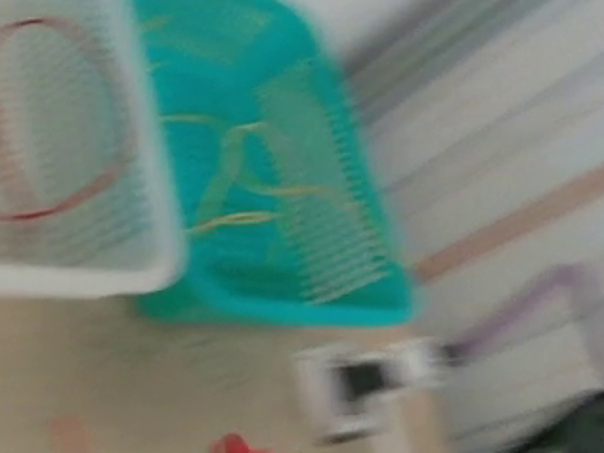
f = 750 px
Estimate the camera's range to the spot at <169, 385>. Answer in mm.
It's 560 millimeters away.
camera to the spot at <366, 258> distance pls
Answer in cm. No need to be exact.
Maybe 69 centimeters.
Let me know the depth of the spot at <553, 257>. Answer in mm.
The spot at <553, 257> sits about 829 millimeters away.
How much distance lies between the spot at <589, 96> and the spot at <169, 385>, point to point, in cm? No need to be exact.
roughly 55 centimeters
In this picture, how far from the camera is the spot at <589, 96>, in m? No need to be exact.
The depth is 0.83 meters.
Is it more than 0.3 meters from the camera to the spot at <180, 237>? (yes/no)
Yes.
